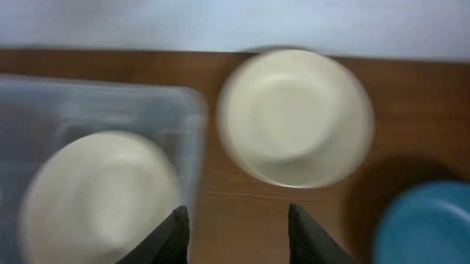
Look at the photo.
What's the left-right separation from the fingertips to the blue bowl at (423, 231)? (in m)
0.265 right

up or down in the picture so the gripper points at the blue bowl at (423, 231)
down

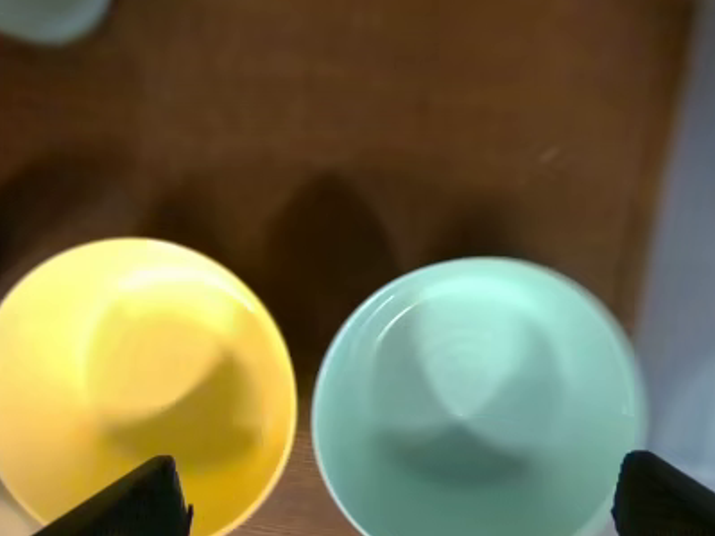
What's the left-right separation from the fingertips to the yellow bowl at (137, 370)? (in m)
0.119 left

